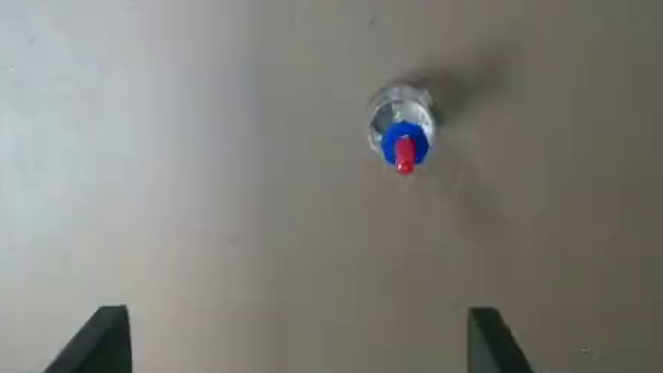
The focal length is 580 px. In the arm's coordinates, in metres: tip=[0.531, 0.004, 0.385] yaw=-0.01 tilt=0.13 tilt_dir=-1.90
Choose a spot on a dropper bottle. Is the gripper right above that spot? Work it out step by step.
Dropper bottle: at (401, 130)
Going straight down, the gripper lands at: (343, 75)
Gap right in the picture ~ 0.046 m
Gap up in the picture ~ -0.026 m
Picture right, in the arm's axes = (cos(yaw), sin(yaw)) = (cos(-0.01), sin(-0.01)) = (1.000, -0.010)
Picture up, in the arm's axes = (-sin(yaw), cos(yaw)) = (0.010, 1.000)
Move = gap right * picture right + gap up * picture up = 0.046 * (1.000, -0.010) + (-0.026) * (0.010, 1.000) = (0.046, -0.026) m
New position = tip + move = (0.531, 0.004) + (0.046, -0.026) = (0.577, -0.022) m
Distance to move = sqrt(0.046**2 + (-0.026)**2) = 0.053 m
Lined up (within 0.02 m)? 0.053 >= 0.02, so no
